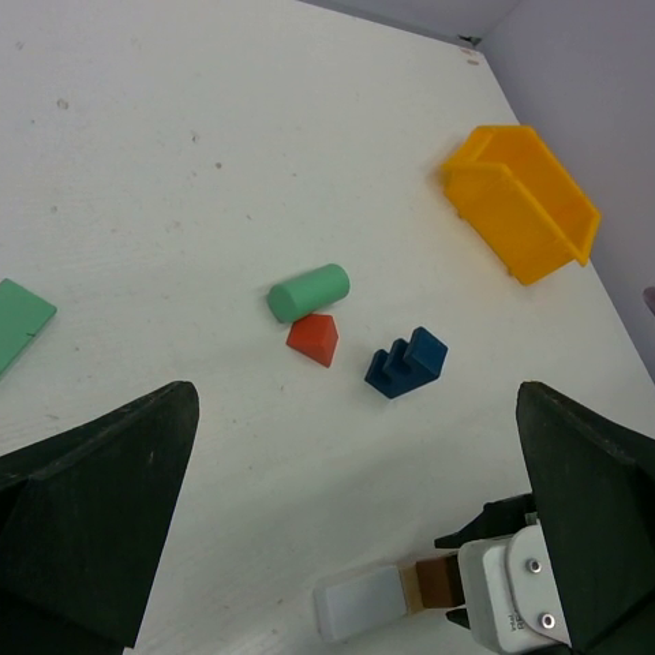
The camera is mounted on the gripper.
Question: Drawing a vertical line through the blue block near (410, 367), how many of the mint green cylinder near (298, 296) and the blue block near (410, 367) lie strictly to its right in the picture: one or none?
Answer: none

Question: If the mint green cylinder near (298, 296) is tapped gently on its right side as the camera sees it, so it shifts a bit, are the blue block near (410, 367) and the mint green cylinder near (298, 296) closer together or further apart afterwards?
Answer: further apart

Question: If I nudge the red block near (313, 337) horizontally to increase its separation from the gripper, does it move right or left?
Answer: left

